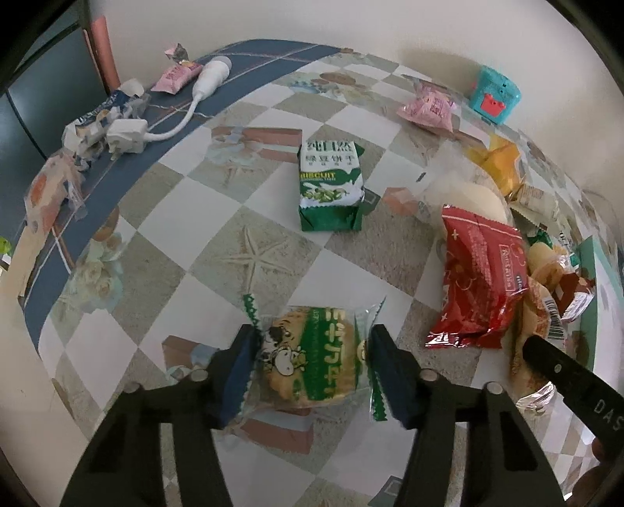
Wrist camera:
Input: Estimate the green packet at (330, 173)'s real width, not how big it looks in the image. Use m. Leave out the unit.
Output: 0.039
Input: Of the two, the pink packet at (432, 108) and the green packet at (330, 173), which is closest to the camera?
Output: green packet
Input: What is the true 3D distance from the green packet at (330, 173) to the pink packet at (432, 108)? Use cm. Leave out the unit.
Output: 16.6
